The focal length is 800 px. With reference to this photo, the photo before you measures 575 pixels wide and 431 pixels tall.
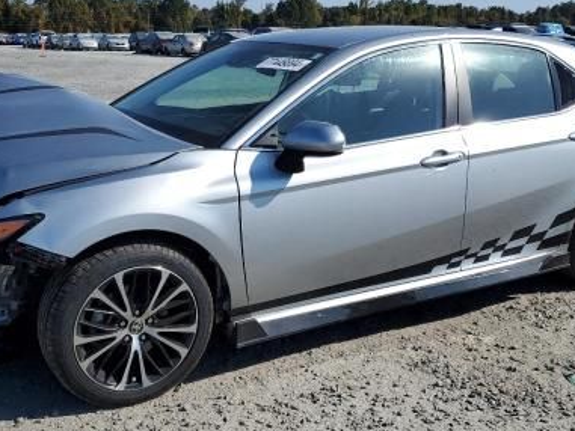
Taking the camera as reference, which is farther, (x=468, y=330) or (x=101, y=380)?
(x=468, y=330)

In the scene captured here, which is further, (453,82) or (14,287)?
(453,82)

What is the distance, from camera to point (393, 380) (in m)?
3.91

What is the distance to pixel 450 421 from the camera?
11.7ft

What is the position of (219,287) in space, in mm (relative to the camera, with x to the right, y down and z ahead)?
(-323, 341, 3777)

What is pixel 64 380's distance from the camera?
3.45m

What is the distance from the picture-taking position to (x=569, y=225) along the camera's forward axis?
484cm

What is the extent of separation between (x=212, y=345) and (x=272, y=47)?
1743 millimetres

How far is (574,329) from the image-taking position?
457 cm

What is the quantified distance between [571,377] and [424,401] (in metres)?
0.83

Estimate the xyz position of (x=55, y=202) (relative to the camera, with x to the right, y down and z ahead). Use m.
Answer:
(-0.97, -0.05, 3.31)

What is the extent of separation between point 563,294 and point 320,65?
7.47 feet

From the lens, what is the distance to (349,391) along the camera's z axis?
12.5ft

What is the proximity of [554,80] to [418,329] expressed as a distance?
1.75m

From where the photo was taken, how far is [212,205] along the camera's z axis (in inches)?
142

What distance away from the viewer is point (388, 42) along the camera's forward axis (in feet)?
14.2

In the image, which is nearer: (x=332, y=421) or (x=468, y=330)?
(x=332, y=421)

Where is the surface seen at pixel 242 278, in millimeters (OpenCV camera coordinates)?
(-213, 294, 3733)

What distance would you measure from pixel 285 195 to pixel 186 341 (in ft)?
2.71

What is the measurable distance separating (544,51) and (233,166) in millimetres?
2316

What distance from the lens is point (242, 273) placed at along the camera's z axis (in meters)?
3.73
